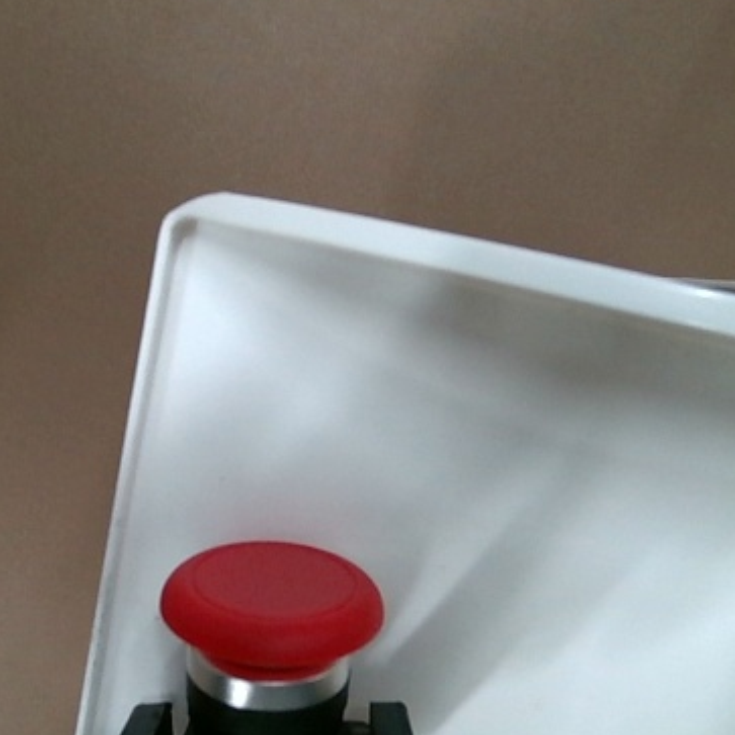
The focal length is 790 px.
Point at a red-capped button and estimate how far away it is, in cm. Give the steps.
Location: (272, 612)
Endpoints: (162, 610), (381, 610)
Apparent size = 381 - 162 = 219 px
Actual size: about 3.8 cm
Distance = focal length * actual size / apparent size = 790 * 3.8 / 219 = 13.7 cm
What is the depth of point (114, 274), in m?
0.29
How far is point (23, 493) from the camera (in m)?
0.31
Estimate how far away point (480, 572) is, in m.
0.15
